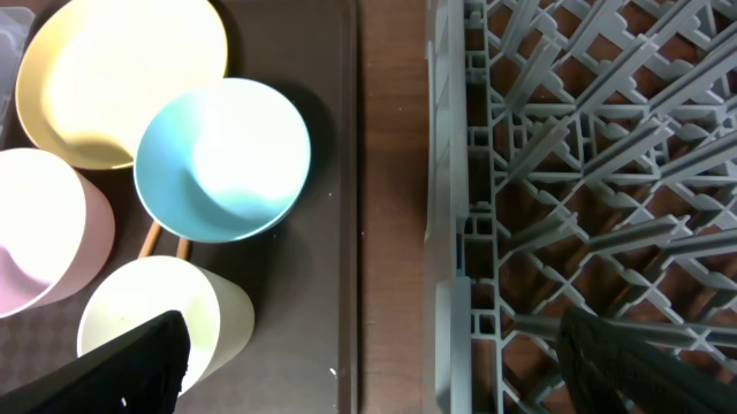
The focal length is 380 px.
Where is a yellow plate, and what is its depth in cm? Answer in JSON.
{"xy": [121, 53], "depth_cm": 33.6}
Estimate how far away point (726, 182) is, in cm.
25.2
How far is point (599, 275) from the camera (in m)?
0.26
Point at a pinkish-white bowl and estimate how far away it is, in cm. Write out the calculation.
Position in the image: (58, 222)
Opposite edges: (57, 156), (57, 300)
Apparent span = 300 - 156 = 144 px
True span ≈ 10.3 cm
Depth = focal length · true span / apparent span = 380 · 10.3 / 144 = 27.2 cm
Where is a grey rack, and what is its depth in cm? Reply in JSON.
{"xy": [590, 173], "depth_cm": 25.8}
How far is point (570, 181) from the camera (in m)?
0.27
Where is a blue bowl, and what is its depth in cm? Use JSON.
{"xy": [221, 165], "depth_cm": 29.0}
